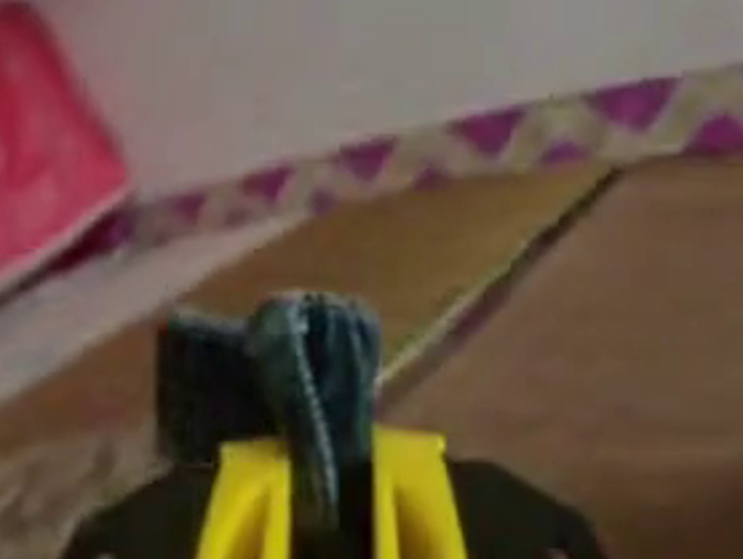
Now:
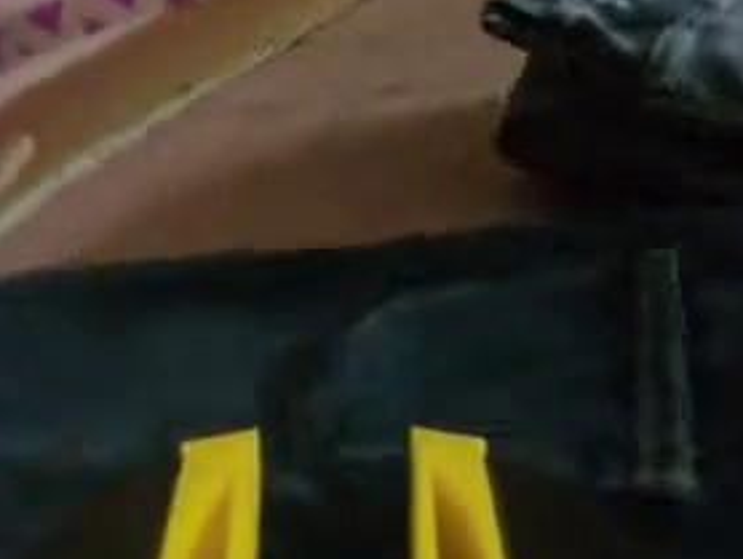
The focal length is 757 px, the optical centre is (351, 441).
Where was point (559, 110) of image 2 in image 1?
out of view
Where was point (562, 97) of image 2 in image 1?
out of view
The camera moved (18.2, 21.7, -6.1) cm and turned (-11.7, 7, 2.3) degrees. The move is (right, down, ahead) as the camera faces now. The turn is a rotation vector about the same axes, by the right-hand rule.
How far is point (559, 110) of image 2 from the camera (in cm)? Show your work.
Same point in image 1: out of view, so can't triangulate
Depth by eye: about 49.5 cm
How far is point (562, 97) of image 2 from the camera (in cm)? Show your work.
Same point in image 1: out of view, so can't triangulate
Depth by eye: about 49.1 cm
